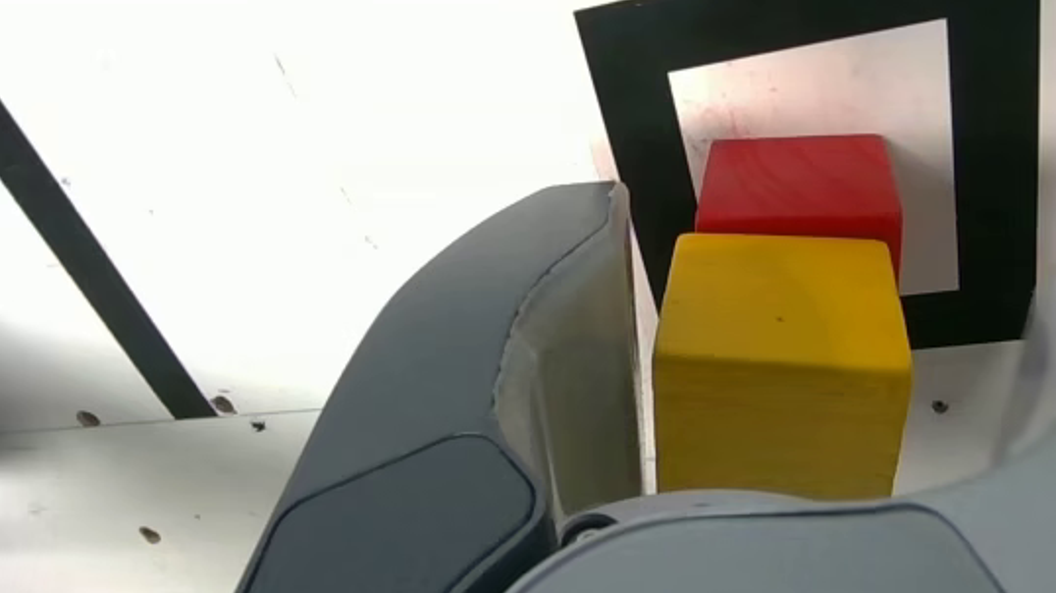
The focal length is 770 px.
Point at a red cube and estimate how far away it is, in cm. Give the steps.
Position in the image: (827, 185)
Edge pixels: (706, 166), (899, 210)
Size in the image = √((899 - 706)² + (210 - 166)²) = 198 px
Real size ≈ 4.4 cm
Distance = focal length · real size / size in the image = 770 · 4.4 / 198 = 17.1 cm
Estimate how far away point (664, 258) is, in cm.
20.6
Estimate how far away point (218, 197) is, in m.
0.221
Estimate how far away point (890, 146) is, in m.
0.178
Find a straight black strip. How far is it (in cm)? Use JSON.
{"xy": [24, 171], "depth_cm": 22.8}
